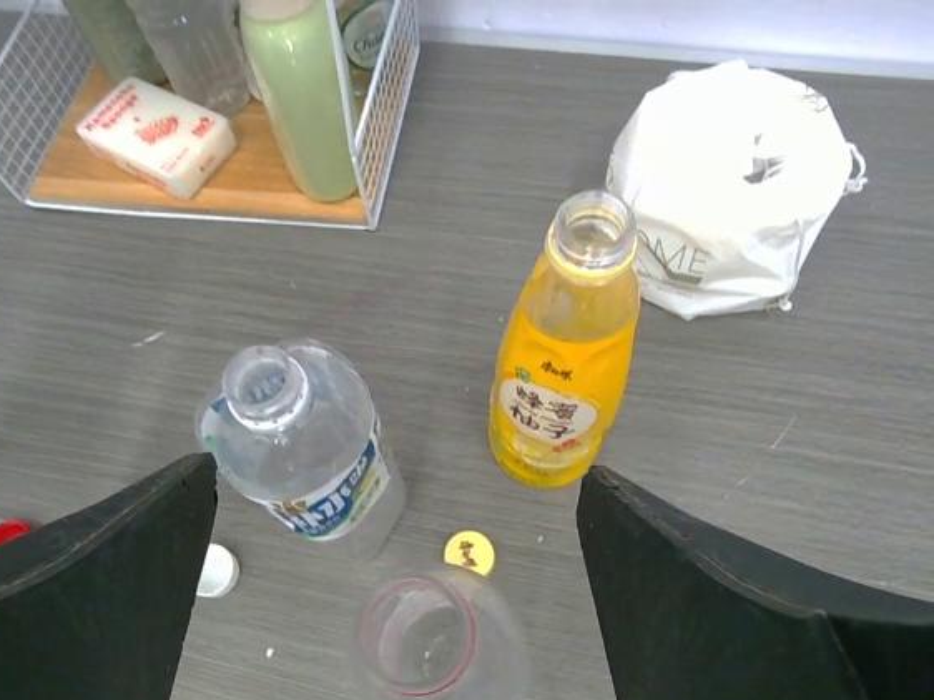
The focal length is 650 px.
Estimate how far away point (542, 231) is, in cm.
47.7
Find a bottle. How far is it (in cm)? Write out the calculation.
Position in the image: (570, 331)
Endpoints: (507, 325), (630, 352)
Apparent span = sqrt((630 - 507)**2 + (352 - 325)**2) = 126 px
Actual span ~ 5.2 cm
Distance from the camera = focal length * actual span / apparent span = 650 * 5.2 / 126 = 26.8 cm
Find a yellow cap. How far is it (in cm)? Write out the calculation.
Position in the image: (471, 549)
Endpoints: (448, 542), (494, 558)
Apparent span = sqrt((494 - 448)**2 + (558 - 542)**2) = 49 px
Actual span ~ 2.8 cm
Distance from the camera = focal length * actual span / apparent span = 650 * 2.8 / 49 = 37.1 cm
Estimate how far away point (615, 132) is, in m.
0.51
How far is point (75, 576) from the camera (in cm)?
8.8
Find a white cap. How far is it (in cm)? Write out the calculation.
Position in the image: (220, 577)
Endpoints: (213, 596), (227, 548)
Apparent span = sqrt((227 - 213)**2 + (596 - 548)**2) = 50 px
Actual span ~ 2.9 cm
Distance from the camera = focal length * actual span / apparent span = 650 * 2.9 / 50 = 37.7 cm
